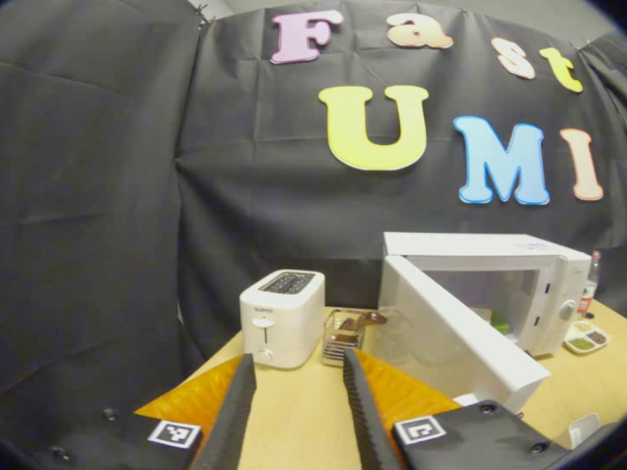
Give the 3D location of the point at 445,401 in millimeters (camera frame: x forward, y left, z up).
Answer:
(80, -53, -74)

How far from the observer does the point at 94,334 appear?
53.2cm

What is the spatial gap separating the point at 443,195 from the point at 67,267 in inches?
42.39

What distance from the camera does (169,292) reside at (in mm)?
825

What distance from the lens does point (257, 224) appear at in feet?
2.79

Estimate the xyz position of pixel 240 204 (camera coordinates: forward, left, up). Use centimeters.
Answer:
(84.9, 23.3, 10.9)

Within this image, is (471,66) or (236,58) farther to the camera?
(236,58)

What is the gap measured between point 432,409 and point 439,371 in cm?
15.9

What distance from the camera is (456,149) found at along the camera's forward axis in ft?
2.43

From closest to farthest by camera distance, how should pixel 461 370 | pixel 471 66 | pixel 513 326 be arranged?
1. pixel 461 370
2. pixel 513 326
3. pixel 471 66

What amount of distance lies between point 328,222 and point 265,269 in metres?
0.27

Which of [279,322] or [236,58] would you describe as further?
[236,58]

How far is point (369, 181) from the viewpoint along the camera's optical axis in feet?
2.59

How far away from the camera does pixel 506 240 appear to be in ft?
1.79

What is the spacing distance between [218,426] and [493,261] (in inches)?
18.77

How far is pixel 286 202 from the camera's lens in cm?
82.9

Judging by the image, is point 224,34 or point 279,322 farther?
point 224,34

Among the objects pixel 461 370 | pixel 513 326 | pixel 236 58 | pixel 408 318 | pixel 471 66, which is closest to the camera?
pixel 461 370

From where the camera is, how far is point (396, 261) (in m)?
0.43

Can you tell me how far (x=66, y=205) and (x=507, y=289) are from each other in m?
1.08

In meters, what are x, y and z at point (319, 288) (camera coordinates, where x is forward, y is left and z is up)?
(0.597, -0.014, -0.134)

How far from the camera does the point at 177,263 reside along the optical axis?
906mm

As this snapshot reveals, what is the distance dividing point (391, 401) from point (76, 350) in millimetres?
813
